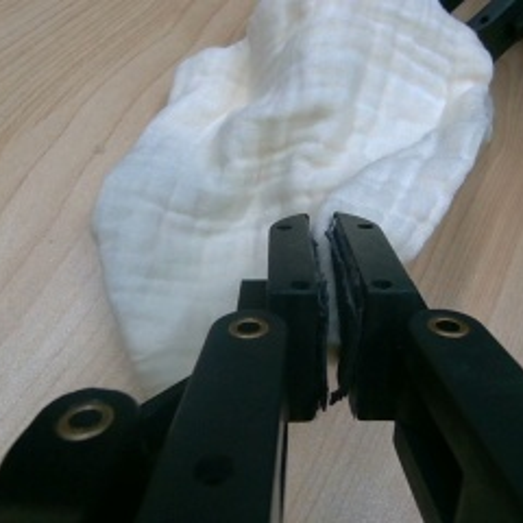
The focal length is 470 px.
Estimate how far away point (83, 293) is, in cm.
14.4
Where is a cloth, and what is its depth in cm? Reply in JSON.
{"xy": [306, 140], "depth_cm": 15.5}
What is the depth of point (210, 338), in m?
0.074
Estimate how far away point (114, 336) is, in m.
0.136
